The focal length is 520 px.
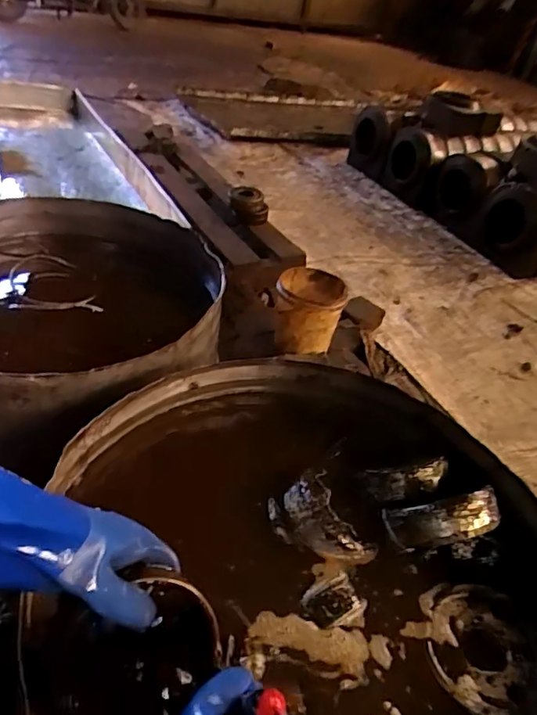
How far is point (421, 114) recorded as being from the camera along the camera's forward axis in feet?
5.275

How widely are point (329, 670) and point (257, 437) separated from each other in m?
0.288

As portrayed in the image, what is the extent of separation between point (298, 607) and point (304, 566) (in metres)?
0.042

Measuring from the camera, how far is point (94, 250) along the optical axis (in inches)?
38.31

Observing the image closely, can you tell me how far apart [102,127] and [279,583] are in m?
1.469

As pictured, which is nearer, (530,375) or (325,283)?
(325,283)

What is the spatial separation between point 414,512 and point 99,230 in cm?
73.6

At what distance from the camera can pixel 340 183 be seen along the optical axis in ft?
5.643

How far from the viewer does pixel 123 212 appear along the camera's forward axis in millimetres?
940

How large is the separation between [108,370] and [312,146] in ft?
4.822

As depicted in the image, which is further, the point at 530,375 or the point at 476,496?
the point at 530,375

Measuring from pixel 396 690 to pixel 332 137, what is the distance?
5.753 ft

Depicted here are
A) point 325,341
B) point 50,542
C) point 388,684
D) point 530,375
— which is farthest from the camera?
point 530,375

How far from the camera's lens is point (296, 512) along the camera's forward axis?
0.561 m

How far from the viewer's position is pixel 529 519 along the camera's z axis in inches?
22.39

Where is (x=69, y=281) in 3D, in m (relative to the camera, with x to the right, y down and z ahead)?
(-0.343, -0.131, 0.895)

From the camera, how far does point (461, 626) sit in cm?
50.5

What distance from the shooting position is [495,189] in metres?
1.482

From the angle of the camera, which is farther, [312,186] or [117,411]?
[312,186]

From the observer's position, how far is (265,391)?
69.9cm

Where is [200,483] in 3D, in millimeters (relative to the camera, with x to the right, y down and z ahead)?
(-87, 163, 670)

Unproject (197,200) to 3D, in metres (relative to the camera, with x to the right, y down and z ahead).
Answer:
(-0.195, -0.431, 1.428)

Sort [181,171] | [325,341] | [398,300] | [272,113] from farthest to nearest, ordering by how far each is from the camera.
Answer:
[272,113], [181,171], [398,300], [325,341]
